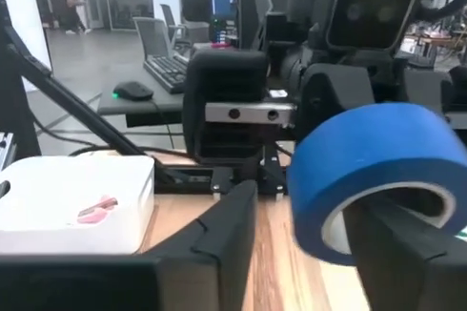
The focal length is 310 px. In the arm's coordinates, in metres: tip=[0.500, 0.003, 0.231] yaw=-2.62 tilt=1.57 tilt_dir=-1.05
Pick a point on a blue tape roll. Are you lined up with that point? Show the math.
Blue tape roll: at (386, 147)
Spot straight below the gripper: (301, 192)
Error right in the picture ~ 0.020 m
Error up in the picture ~ -0.018 m (measured in the arm's xy plane; from this camera angle, the point appears above the landing spot)
Picture right, in the arm's axes = (cos(yaw), sin(yaw)) = (cos(-2.62), sin(-2.62)) = (-0.867, -0.498)
Picture up, in the arm's axes = (-sin(yaw), cos(yaw)) = (0.498, -0.867)
Move = error right * picture right + error up * picture up = 0.020 * (-0.867, -0.498) + (-0.018) * (0.498, -0.867) = (-0.026, 0.006) m
Target = tip + move = (0.500, 0.003) + (-0.026, 0.006) = (0.474, 0.009) m
Distance to move = sqrt((-0.026)**2 + 0.006**2) = 0.027 m
Lined up (within 0.02 m)? 0.027 >= 0.02, so no
